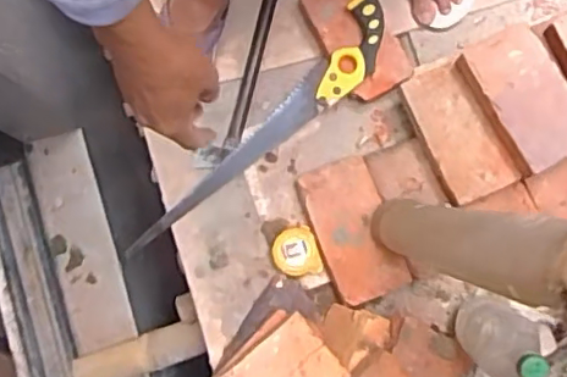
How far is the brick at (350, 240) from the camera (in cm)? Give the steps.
Opposite edges: (327, 164), (378, 297)
Actual size ~ 20.0 cm
Size in the image = sqrt((378 - 327)**2 + (297 - 164)**2) = 142 px
Focal length ~ 690 px
Distance from the camera = focal length * actual size / size in the image = 690 * 20.0 / 142 = 97.2 cm
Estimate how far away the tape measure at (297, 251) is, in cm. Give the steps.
Opposite edges: (297, 224), (297, 278)
Actual size ~ 7.6 cm
Size in the image = 278 - 224 = 54 px
Distance from the camera = focal length * actual size / size in the image = 690 * 7.6 / 54 = 97.1 cm
